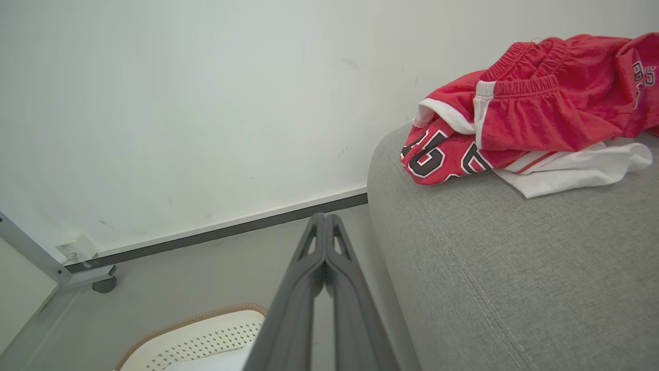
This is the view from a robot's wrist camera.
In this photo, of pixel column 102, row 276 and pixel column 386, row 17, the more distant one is pixel column 102, row 276.
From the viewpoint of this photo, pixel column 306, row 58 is 59 cm away.
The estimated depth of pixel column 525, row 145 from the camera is 22 cm.
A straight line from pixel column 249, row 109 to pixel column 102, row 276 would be 71 cm long.
